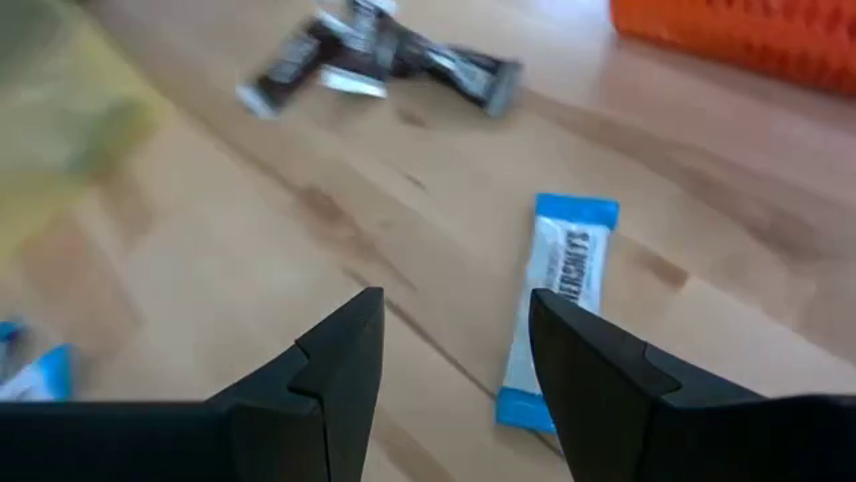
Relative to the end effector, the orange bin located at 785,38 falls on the right.
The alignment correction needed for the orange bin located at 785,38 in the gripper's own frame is 134 mm right and 71 mm up.
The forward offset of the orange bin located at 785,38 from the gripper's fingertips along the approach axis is 93 mm.
